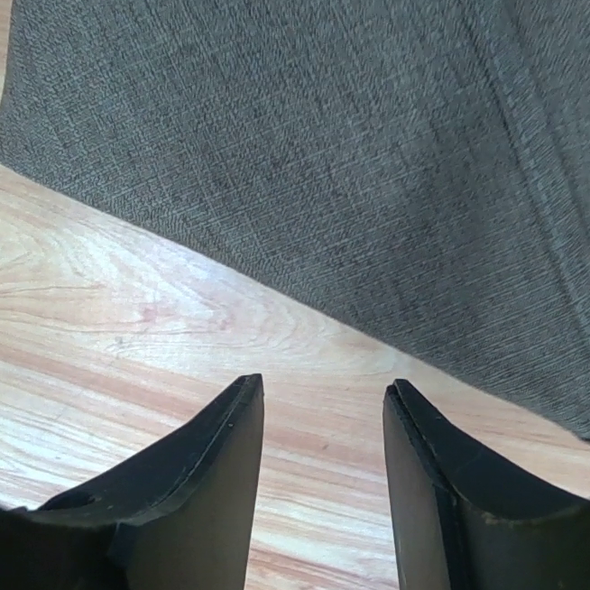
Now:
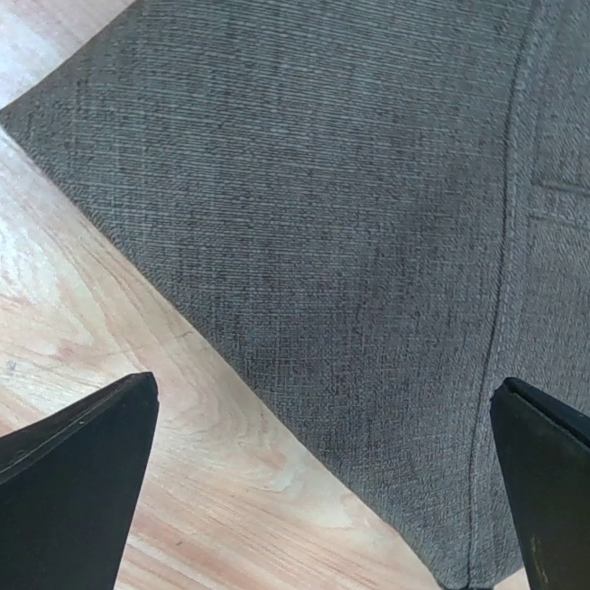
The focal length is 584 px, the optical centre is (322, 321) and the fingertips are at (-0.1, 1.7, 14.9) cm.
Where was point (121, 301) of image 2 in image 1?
[160, 252]
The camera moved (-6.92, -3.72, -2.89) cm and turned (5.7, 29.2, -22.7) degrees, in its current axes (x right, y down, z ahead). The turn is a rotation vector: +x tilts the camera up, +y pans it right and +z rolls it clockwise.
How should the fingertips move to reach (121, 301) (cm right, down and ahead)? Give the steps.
Match in image 1: (160, 252)
Lens distortion: small
With the camera's turn undone = (160, 252) rotated by (-5.7, -29.2, 22.7) degrees = (-192, 151)
Disparity in x = -192 - 121 = -313 px
Pixels from centre = -192 - 322 = -514 px
Depth = (focal length * move right - pixels from centre * move ahead) / disparity = (584 * (-6.92) - (-514) * (-2.89)) / (-313) = (-4041.28 - 1485.46) / (-313) = -5526.74 / (-313) = 17.7 cm
Right of the camera = (x - centre x) * depth / focal length = (121 - 322) * 17.7 / 584 = -6.1 cm
Down from the camera = (y - centre y) * depth / focal length = (301 - 321) * 17.7 / 584 = -0.6 cm
Offset = (right, down, depth) - fingertips = (-6.1, -0.6, 17.7) - (-0.1, 1.7, 14.9) = (-6.0, -2.3, 2.8) cm
Is that point where the fingertips would close? no
